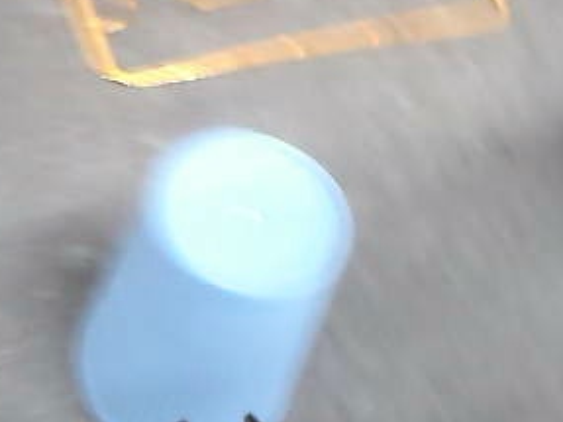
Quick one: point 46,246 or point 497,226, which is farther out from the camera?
point 497,226
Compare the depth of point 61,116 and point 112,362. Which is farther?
point 61,116
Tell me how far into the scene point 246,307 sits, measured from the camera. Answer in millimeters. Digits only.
249
